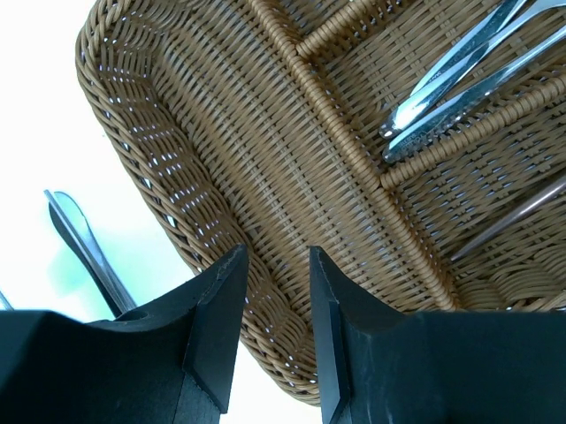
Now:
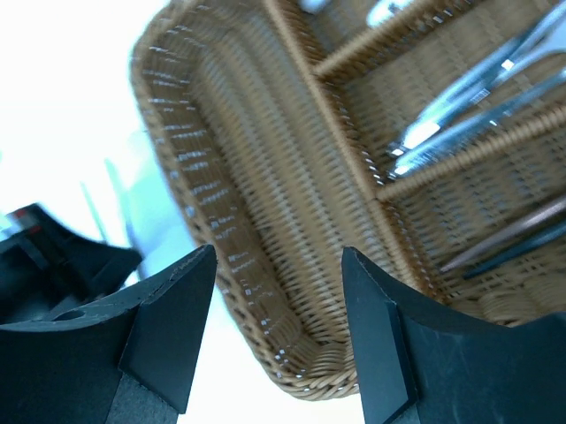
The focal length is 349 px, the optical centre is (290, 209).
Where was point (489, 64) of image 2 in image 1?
[480, 30]
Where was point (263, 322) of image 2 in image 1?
[266, 330]
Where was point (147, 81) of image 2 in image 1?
[102, 79]
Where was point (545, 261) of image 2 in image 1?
[553, 231]
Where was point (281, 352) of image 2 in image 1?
[290, 358]
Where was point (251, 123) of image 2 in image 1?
[227, 115]
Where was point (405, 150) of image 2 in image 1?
[398, 131]
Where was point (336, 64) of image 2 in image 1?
[320, 42]
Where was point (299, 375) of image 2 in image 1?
[313, 381]
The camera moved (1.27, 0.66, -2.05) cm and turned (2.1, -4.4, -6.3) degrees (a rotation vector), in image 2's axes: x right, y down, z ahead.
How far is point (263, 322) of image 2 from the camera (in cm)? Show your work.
In image 1: (266, 330)
Lens distortion: small
Without the rotation = (266, 330) rotated by (-2.1, 4.4, 6.3) degrees = (279, 342)
Shift in y = 342 - 322 = 20 px
Pixels from centre = 342 - 209 = 133 px
Depth = (focal length * move down - pixels from centre * move ahead) / shift = (349 * 0.66 - 133 * (-2.05)) / 20 = (230.34 - (-272.65)) / 20 = 502.99 / 20 = 25.1 cm
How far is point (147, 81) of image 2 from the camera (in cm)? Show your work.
In image 1: (102, 79)
Lens distortion: small
Without the rotation = (102, 79) rotated by (-2.1, 4.4, 6.3) degrees = (151, 80)
Shift in x = 151 - 147 = 4 px, too small to triangulate
Estimated depth ≈ 26.0 cm
